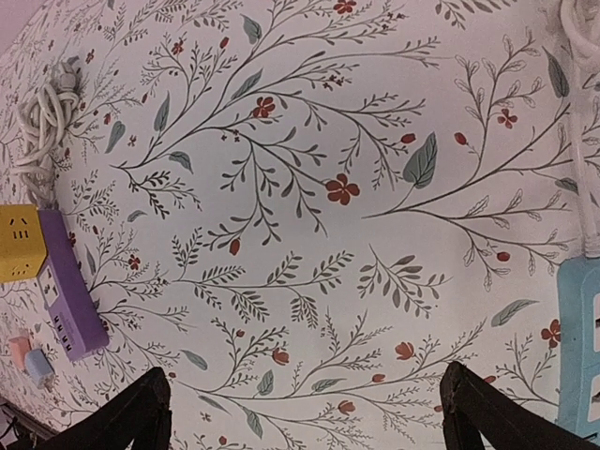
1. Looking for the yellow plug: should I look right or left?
Left.
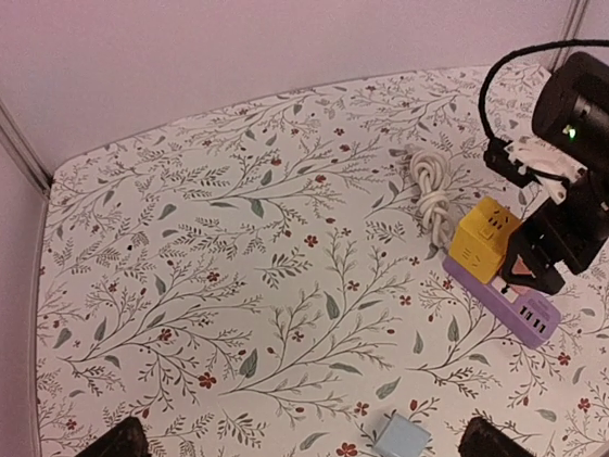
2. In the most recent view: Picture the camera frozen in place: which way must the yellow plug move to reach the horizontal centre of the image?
Left.
